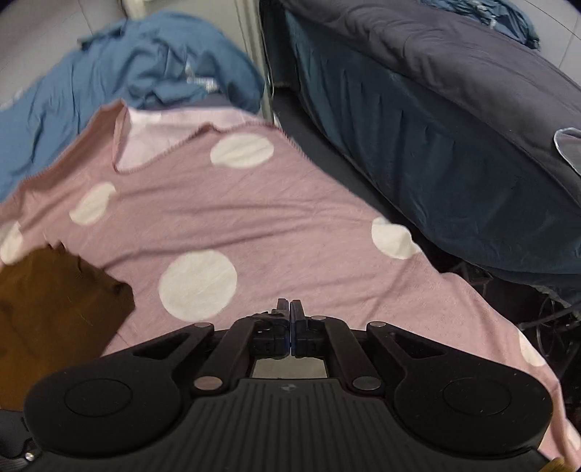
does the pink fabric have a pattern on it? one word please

yes

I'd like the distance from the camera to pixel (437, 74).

It's about 0.452 m away.

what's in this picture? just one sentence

a black gripper is held over a pink cloth with pale round spots, with blue and brown fabric nearby.

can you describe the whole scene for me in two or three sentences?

a pink cloth with big pale dots is spread across the middle, with crumpled blue fabric at the upper left and a brown piece of cloth at the left edge. a large dark padded thing with a grey top and navy side runs along the upper right. the black gripper sits along the bottom of the view.

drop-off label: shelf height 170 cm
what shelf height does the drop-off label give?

the label gives a shelf height of 170 cm.

